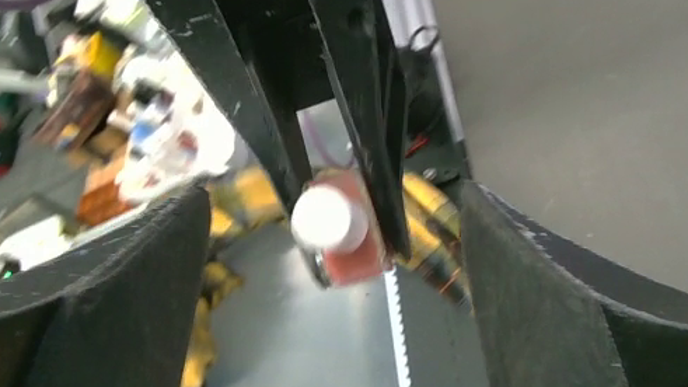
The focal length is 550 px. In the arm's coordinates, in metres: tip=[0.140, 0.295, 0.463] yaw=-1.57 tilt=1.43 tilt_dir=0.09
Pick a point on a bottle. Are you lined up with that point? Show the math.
Bottle: at (335, 222)
Going straight down, the gripper lands at: (335, 192)
Offset right in the picture ≈ -0.001 m
Offset up in the picture ≈ -0.008 m
Picture right, in the arm's axes = (cos(yaw), sin(yaw)) = (cos(-1.57), sin(-1.57)) = (0.001, -1.000)
Picture up, in the arm's axes = (-sin(yaw), cos(yaw)) = (1.000, 0.001)
Move = offset right × picture right + offset up × picture up = -0.001 × (0.001, -1.000) + (-0.008) × (1.000, 0.001) = (-0.008, 0.001) m
New position = tip + move = (0.140, 0.295) + (-0.008, 0.001) = (0.132, 0.296) m
Length of the move = √((-0.008)² + 0.001²) = 0.008 m
Lined up (within 0.02 m)? 0.008 < 0.02, so yes
